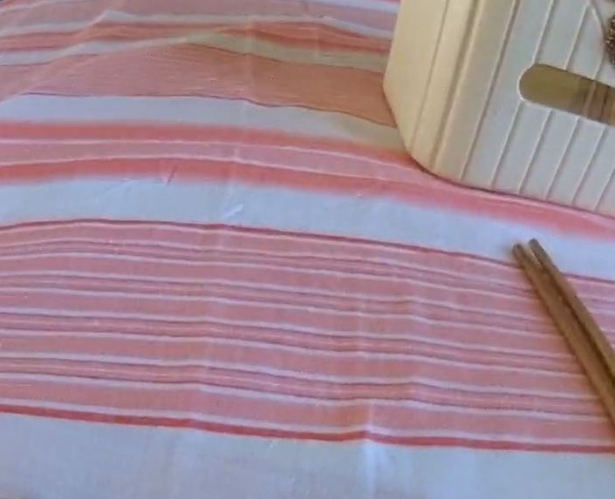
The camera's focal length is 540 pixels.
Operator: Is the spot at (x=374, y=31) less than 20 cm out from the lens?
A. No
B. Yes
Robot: A
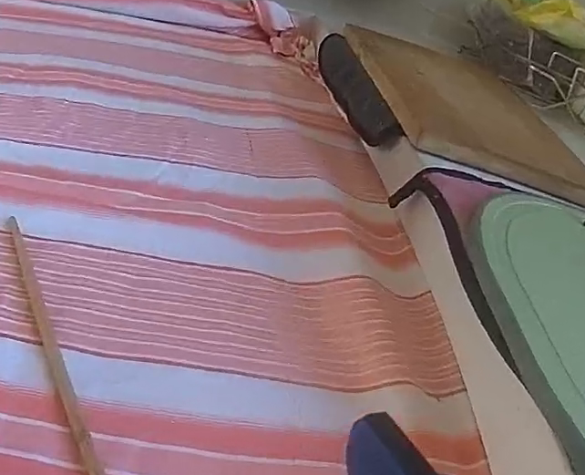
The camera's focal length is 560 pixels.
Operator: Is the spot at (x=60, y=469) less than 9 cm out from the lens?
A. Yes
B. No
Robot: B
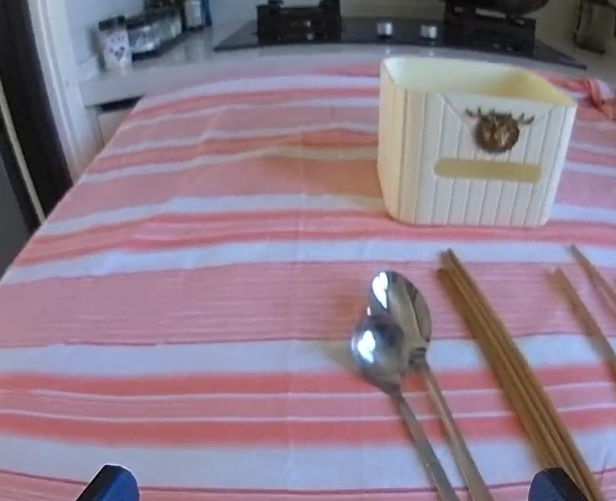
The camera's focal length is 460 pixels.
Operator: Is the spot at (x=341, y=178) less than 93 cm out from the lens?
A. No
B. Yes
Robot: B
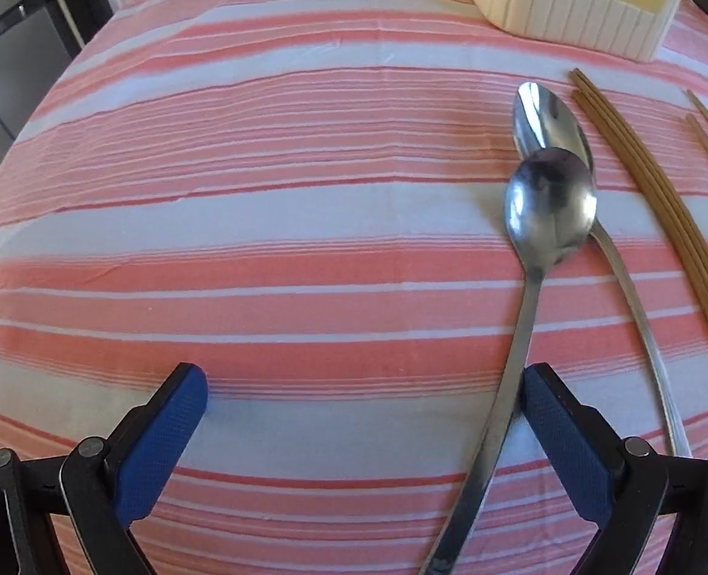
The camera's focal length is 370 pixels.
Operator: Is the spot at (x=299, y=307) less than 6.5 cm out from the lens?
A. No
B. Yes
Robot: A
